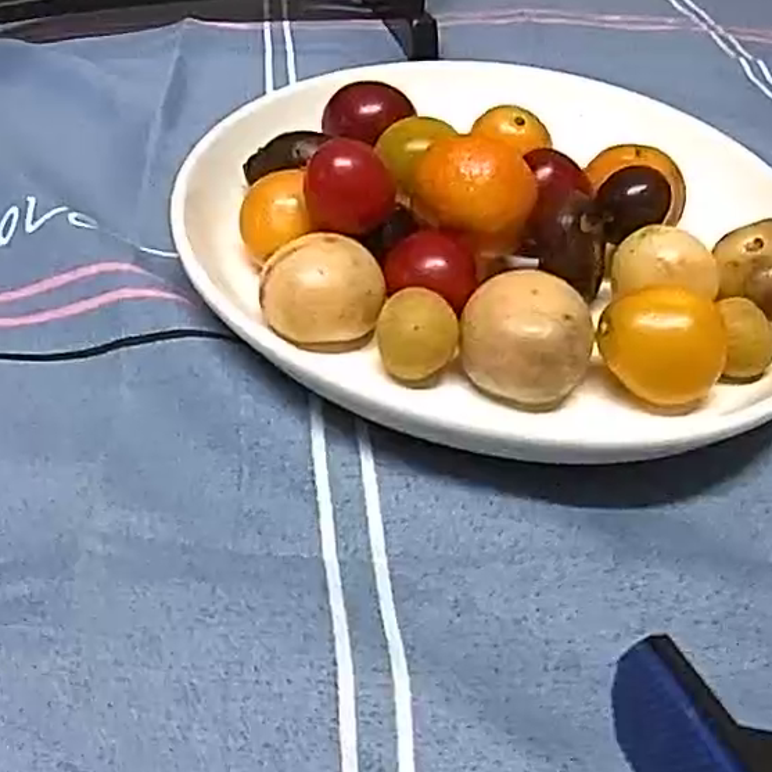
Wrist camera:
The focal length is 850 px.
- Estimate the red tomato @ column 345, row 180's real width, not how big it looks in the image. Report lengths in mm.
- about 30mm
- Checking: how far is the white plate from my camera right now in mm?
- about 327mm
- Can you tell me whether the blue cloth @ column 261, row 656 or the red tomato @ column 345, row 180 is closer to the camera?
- the blue cloth
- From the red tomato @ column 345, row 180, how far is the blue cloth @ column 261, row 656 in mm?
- about 152mm
